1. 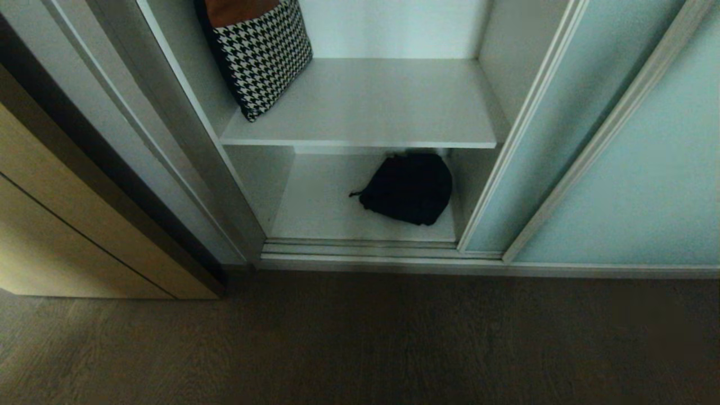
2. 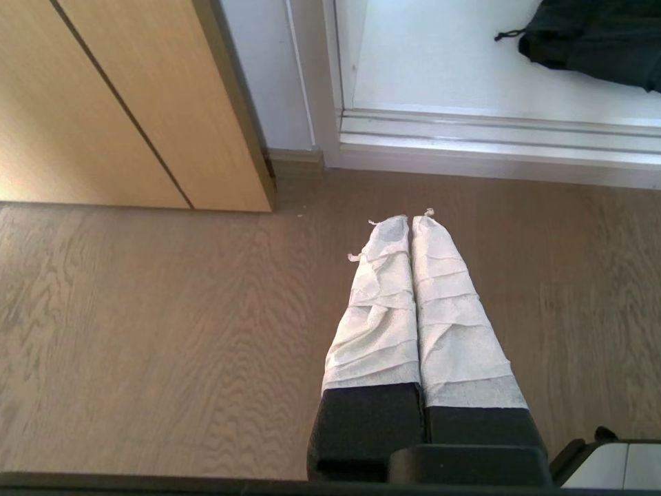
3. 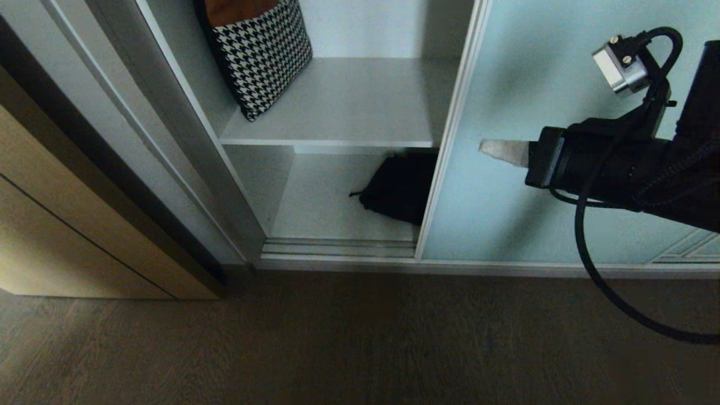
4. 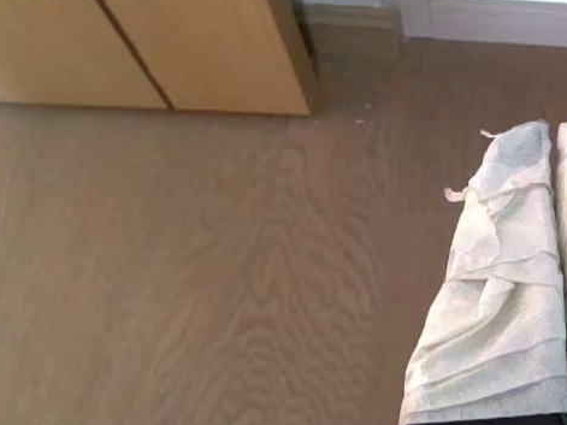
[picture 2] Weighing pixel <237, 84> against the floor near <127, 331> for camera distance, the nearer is pixel <237, 84>.
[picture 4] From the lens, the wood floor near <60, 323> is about 85.8 cm away.
